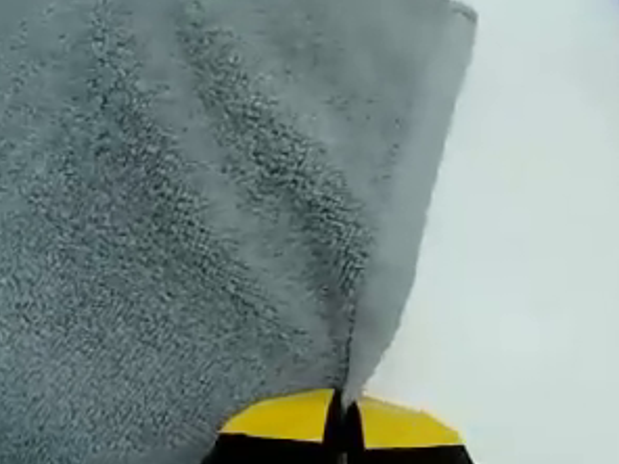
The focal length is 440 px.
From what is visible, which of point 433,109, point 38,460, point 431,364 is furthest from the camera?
point 433,109

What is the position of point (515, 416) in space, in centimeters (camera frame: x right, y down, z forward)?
(7.0, 6.7, 13.3)

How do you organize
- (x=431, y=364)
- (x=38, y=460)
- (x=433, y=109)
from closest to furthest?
(x=38, y=460) → (x=431, y=364) → (x=433, y=109)

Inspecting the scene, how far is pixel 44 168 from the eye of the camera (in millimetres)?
114

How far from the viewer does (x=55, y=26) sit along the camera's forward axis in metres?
0.124

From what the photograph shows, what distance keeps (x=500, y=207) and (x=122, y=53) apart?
144 mm

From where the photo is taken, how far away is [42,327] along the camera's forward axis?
0.103 m

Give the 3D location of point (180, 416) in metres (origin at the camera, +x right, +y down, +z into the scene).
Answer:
(-0.034, 0.049, 0.106)

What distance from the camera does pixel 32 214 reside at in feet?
0.359

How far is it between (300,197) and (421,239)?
42 mm

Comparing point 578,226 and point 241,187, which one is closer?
point 241,187

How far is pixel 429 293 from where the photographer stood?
136 millimetres

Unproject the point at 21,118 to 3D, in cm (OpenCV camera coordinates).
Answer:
(-9.2, -3.3, 11.5)

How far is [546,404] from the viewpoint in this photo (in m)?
0.138

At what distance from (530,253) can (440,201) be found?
0.140 feet

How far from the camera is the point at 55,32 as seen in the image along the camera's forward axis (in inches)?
4.86

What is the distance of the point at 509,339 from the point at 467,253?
0.035 meters

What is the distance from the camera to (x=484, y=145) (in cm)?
15.7

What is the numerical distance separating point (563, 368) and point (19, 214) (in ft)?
0.628

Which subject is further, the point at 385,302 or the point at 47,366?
the point at 385,302

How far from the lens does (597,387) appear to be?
14.5cm

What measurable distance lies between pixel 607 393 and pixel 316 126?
0.161 meters

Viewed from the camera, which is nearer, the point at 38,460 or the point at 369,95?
the point at 38,460
